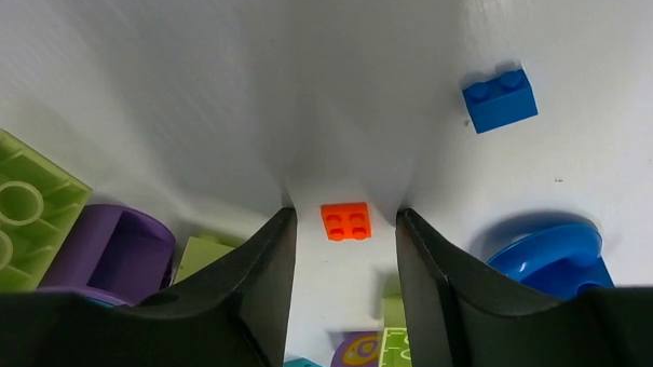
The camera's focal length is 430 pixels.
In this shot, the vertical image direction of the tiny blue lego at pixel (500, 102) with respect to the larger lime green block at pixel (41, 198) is up.
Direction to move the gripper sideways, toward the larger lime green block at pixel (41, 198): left.
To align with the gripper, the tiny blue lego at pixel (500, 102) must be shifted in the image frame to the left.
